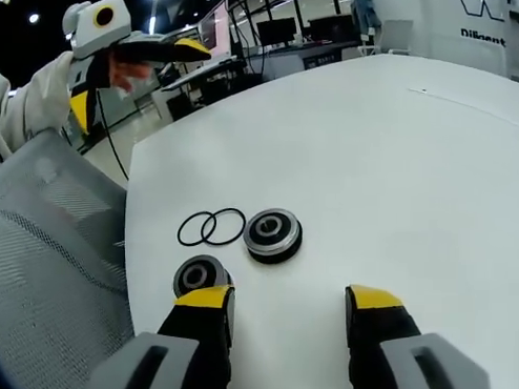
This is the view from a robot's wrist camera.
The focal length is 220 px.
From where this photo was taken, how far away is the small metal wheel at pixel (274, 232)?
The depth is 15.1 cm.
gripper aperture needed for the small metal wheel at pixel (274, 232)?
Looks like 4.2 cm.
